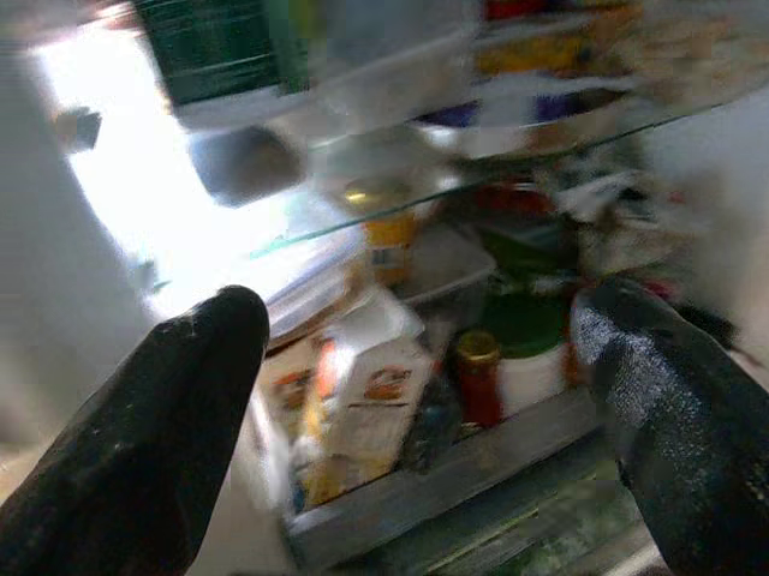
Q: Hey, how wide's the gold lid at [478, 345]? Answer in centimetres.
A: 3.6 cm.
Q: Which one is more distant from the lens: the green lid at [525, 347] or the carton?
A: The green lid.
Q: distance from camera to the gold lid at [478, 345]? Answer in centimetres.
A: 43.7 cm.
